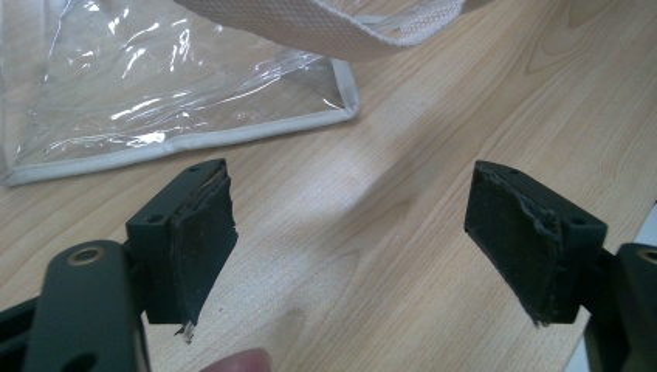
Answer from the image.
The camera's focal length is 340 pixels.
Which is further off, the spot at x=510, y=33 or the spot at x=564, y=262?
[A] the spot at x=564, y=262 [B] the spot at x=510, y=33

B

I wonder if the spot at x=39, y=250 is further away from the camera than the spot at x=622, y=268.
[A] No [B] Yes

B

How far is the spot at x=194, y=84 from me, looking through this camera?
[A] 45 mm [B] 77 mm [C] 221 mm [D] 130 mm

C

Which one is less deep in the scene, the spot at x=189, y=341 or the spot at x=533, y=228?
[A] the spot at x=533, y=228 [B] the spot at x=189, y=341

A

So how far is the spot at x=564, y=262 from the spot at x=533, y=228? Roughly is fine.

9 mm

